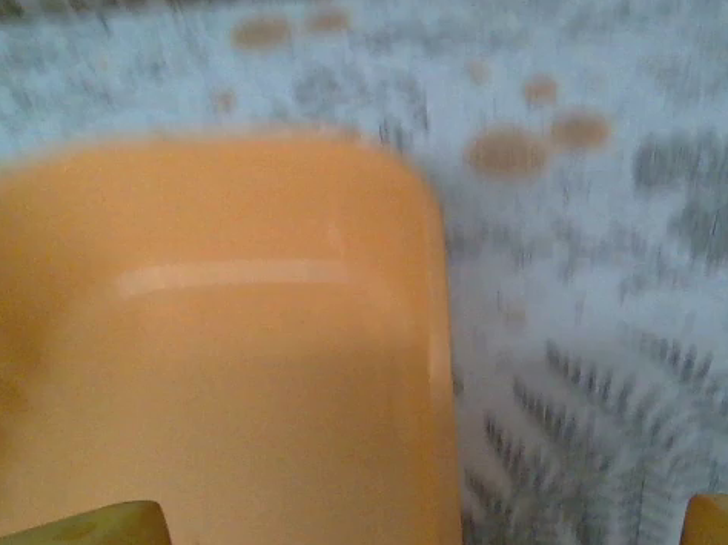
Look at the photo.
Hey, which is nearer the camera, the surface at (361,260) or the surface at (562,464)?
=> surface at (562,464)
Estimate how far from the lens the surface at (312,373) is. (Unit: inches)
=> 9
Please identify which of the surface at (430,281) and the surface at (519,412) is nearest the camera.
=> surface at (430,281)
The surface at (162,482) — depth in inches?
=> 8
Estimate the real-world distance between the surface at (519,412) and the surface at (562,464). (Unit: inches)
=> 1
Depth estimate for the surface at (178,535), please. (Unit: inches)
=> 8
